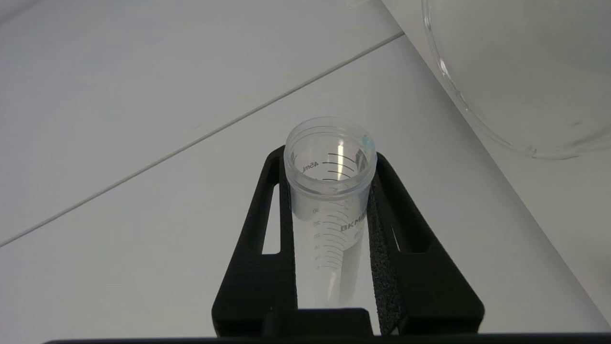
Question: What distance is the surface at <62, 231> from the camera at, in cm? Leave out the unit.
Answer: 42.5

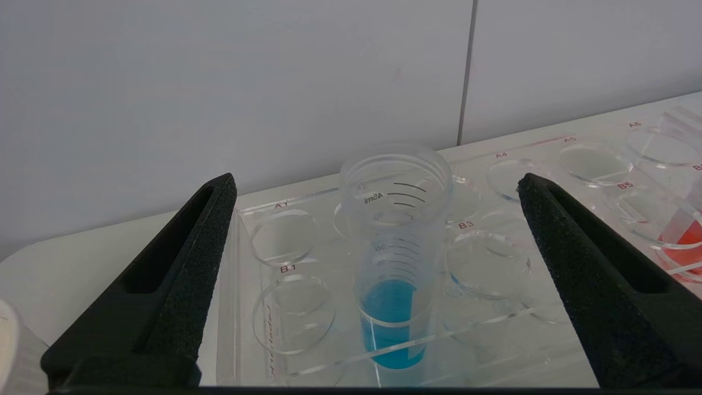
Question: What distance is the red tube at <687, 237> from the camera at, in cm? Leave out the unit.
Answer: 16.6

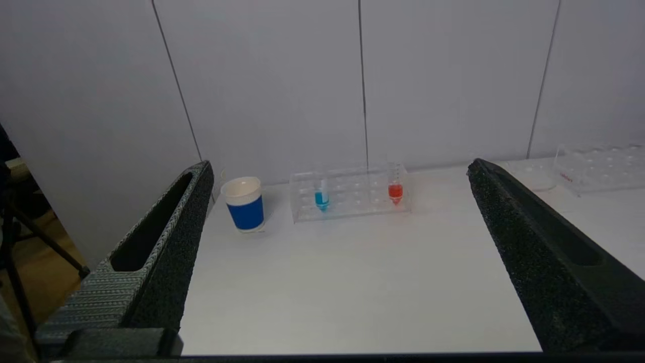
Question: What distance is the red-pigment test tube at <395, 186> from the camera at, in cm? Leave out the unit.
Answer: 63.6

